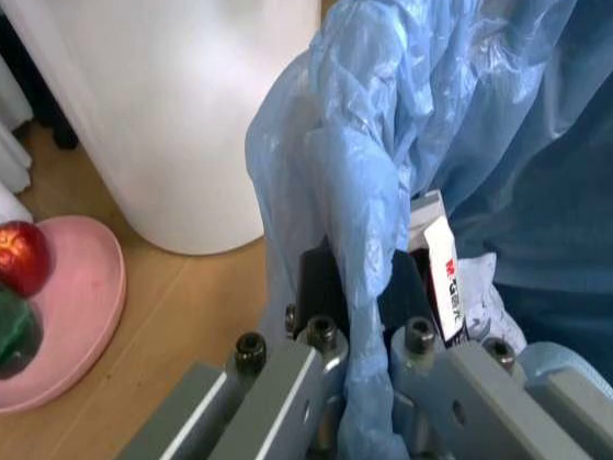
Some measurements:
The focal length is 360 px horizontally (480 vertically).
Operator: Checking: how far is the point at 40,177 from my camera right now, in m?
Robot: 0.592 m
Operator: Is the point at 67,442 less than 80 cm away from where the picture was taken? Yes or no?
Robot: yes
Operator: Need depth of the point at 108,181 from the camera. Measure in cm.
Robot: 45.9 cm
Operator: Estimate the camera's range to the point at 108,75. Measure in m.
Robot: 0.336 m
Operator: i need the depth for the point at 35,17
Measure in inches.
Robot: 12.5 in
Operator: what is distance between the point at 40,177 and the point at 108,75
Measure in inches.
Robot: 14.2 in
